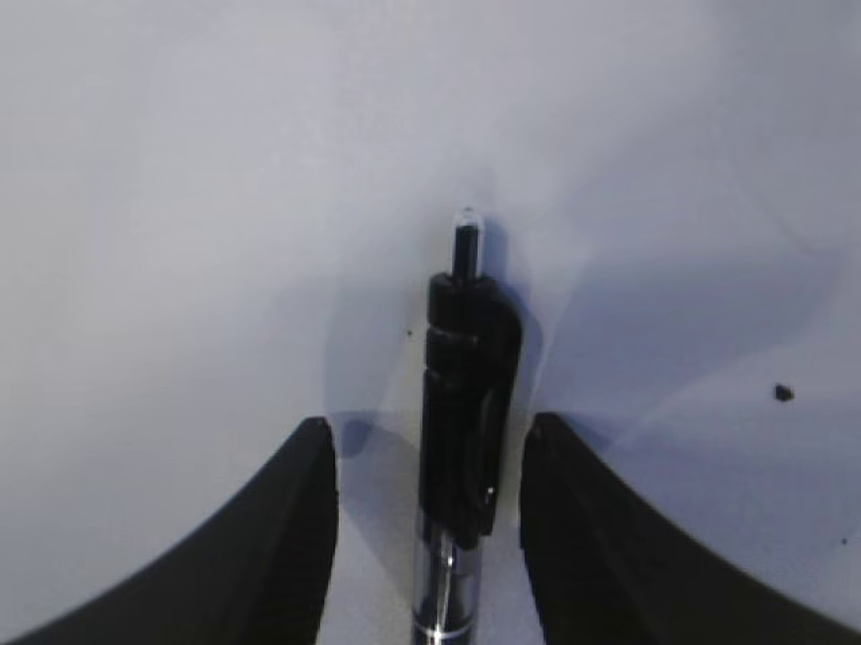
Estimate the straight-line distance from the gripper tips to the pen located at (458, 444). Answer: 0.9 centimetres in a straight line.
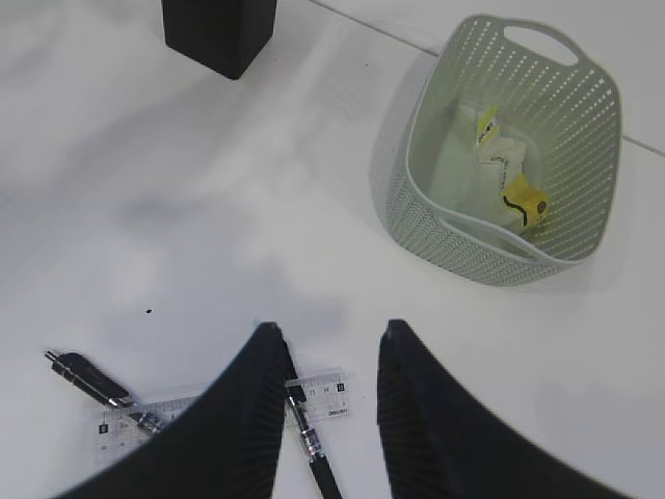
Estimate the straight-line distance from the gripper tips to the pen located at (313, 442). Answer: 23.9 centimetres in a straight line.
